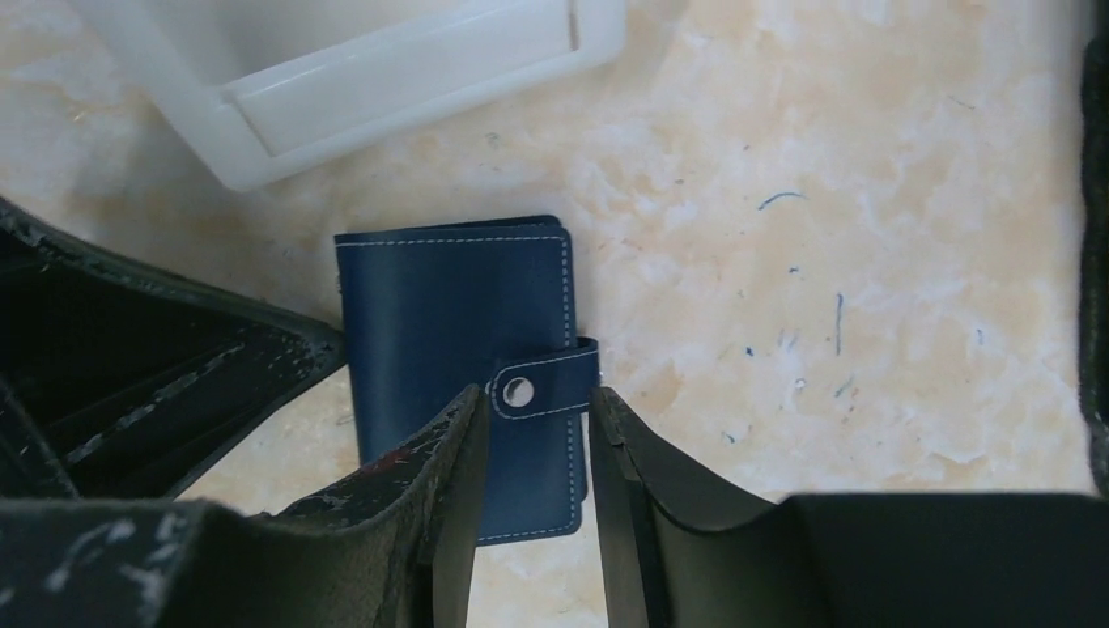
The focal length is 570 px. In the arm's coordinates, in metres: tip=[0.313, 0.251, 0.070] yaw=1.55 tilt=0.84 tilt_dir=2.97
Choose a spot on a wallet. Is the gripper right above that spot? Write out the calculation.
Wallet: at (455, 288)
Spot straight below the gripper: (525, 378)
Error right in the picture: about -0.022 m
Error up in the picture: about 0.029 m
Picture right, in the arm's axes = (cos(yaw), sin(yaw)) = (cos(1.55), sin(1.55)) = (0.021, 1.000)
Picture up, in the arm's axes = (-sin(yaw), cos(yaw)) = (-1.000, 0.021)
Move = error right * picture right + error up * picture up = -0.022 * (0.021, 1.000) + 0.029 * (-1.000, 0.021) = (-0.029, -0.021) m
New position = tip + move = (0.313, 0.251) + (-0.029, -0.021) = (0.284, 0.230) m
Length of the move = sqrt((-0.029)^2 + (-0.021)^2) = 0.036 m
Lined up (within 0.02 m)? 0.036 >= 0.02, so no
